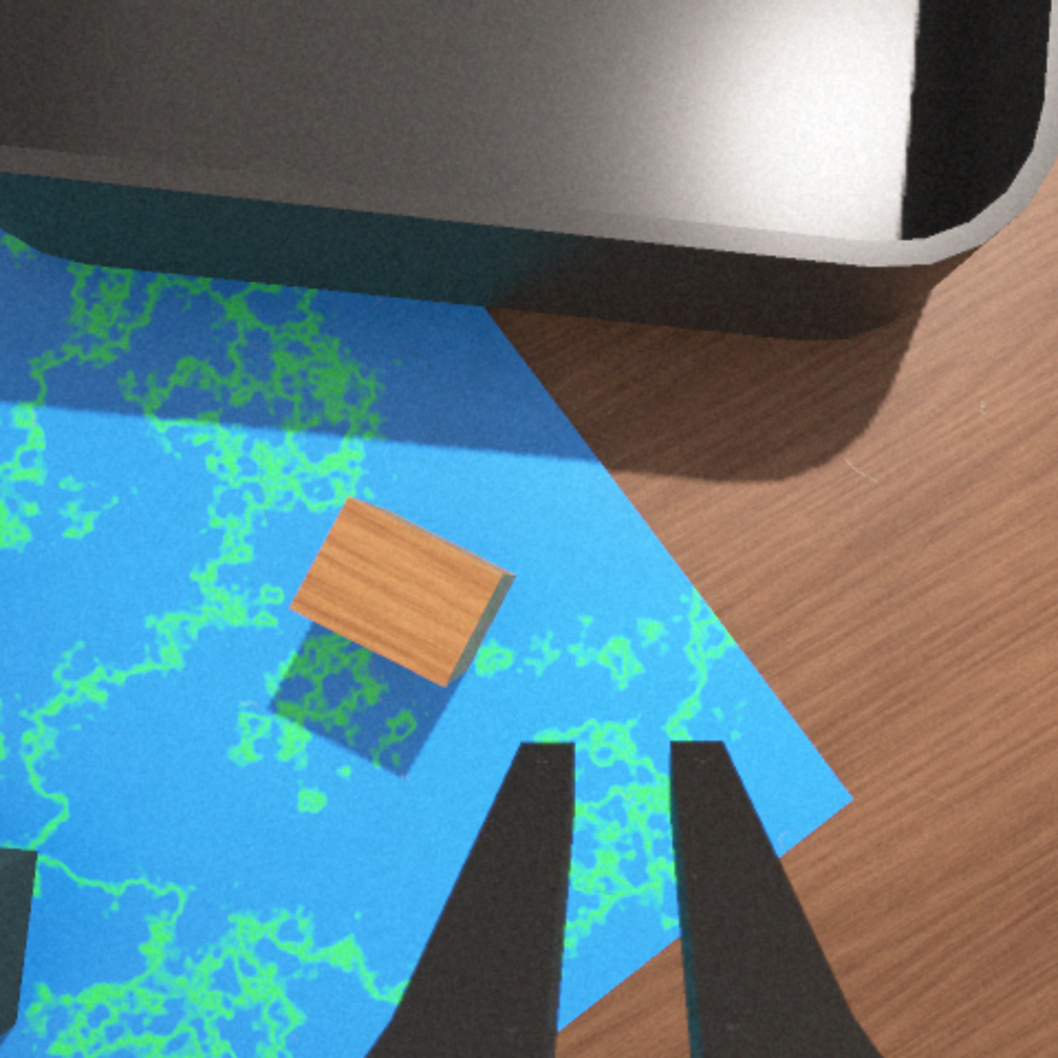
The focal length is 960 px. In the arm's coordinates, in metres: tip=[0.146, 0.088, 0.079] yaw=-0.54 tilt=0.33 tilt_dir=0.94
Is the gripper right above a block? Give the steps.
Block: pixel (402, 591)
Going straight down, the gripper lands at: (604, 662)
Gap right in the picture ≈ -0.049 m
Gap up in the picture ≈ 0.021 m
Picture right, in the arm's axes = (cos(yaw), sin(yaw)) = (cos(-0.54), sin(-0.54)) = (0.858, -0.514)
Picture up, in the arm's axes = (-sin(yaw), cos(yaw)) = (0.514, 0.858)
Move = gap right * picture right + gap up * picture up = -0.049 * (0.858, -0.514) + 0.021 * (0.514, 0.858) = (-0.031, 0.043) m
New position = tip + move = (0.146, 0.088) + (-0.031, 0.043) = (0.115, 0.131) m
Distance to move = sqrt((-0.031)^2 + 0.043^2) = 0.053 m
Lined up (within 0.02 m)? 0.053 >= 0.02, so no
